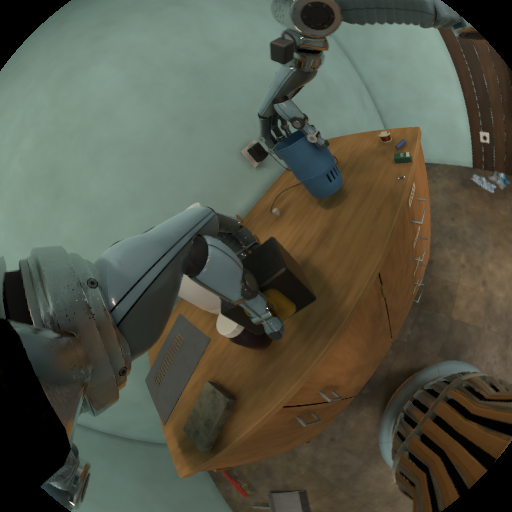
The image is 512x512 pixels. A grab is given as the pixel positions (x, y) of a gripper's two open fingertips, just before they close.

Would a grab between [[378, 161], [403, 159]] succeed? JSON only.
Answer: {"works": false, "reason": "finger_hits_object"}

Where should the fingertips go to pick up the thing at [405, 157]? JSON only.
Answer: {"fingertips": [[391, 159], [417, 159]]}

